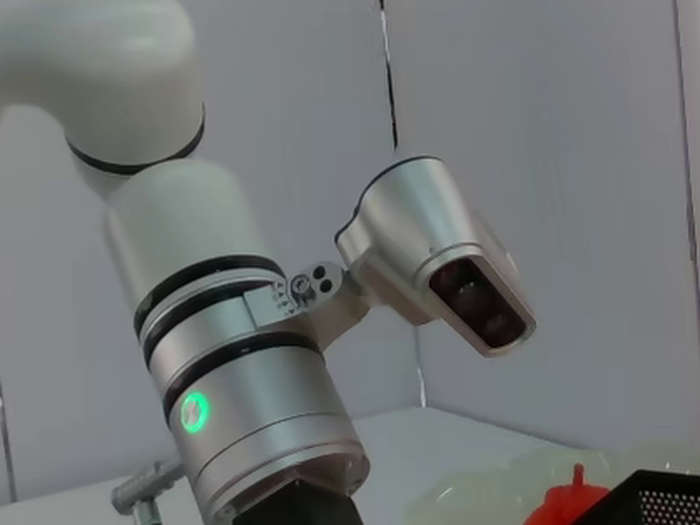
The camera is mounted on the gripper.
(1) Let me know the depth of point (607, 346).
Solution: 800 mm
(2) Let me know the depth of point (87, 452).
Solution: 946 mm
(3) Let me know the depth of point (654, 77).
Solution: 711 mm
